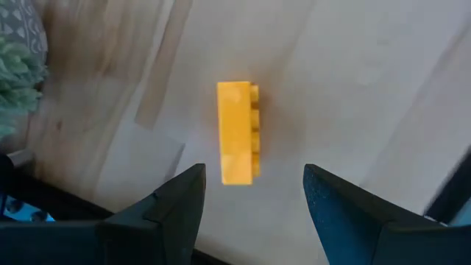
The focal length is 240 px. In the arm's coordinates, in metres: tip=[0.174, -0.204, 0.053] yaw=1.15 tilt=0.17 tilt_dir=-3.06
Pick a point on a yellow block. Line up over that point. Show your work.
Yellow block: pixel (237, 132)
Going straight down, the gripper lands at: (258, 149)
Error right in the picture: about -0.013 m
Error up in the picture: about 0.013 m
Picture right, in the arm's axes = (cos(yaw), sin(yaw)) = (cos(1.15), sin(1.15)) = (0.408, 0.913)
Picture up, in the arm's axes = (-sin(yaw), cos(yaw)) = (-0.913, 0.408)
Move = error right * picture right + error up * picture up = -0.013 * (0.408, 0.913) + 0.013 * (-0.913, 0.408) = (-0.017, -0.007) m
Target = tip + move = (0.174, -0.204) + (-0.017, -0.007) = (0.157, -0.211) m
Length of the move = sqrt((-0.017)^2 + (-0.007)^2) = 0.018 m
Lined up already (within 0.02 m)? 0.018 < 0.02, so yes
